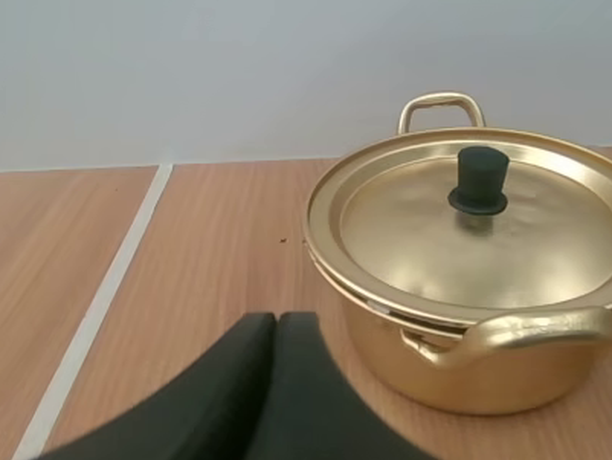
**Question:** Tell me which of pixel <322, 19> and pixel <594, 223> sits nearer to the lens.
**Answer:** pixel <594, 223>

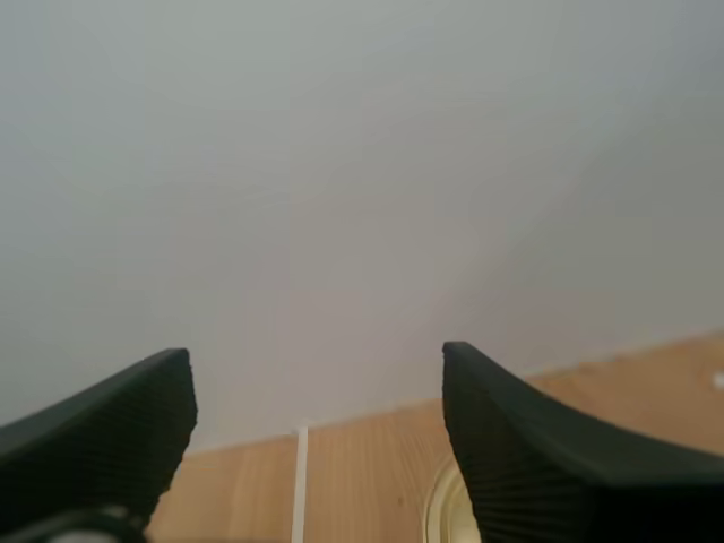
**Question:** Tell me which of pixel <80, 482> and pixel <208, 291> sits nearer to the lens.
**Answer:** pixel <80, 482>

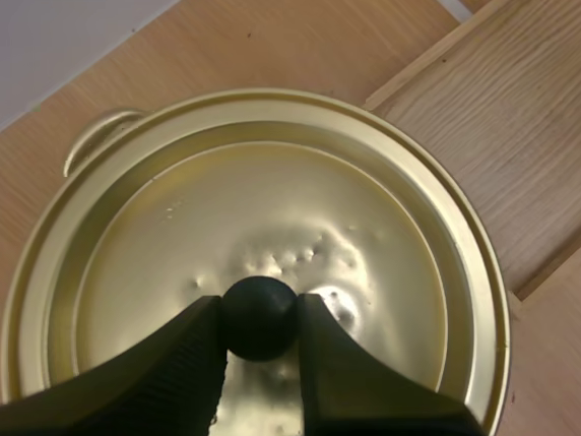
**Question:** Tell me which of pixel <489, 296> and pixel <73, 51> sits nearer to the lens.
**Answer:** pixel <489, 296>

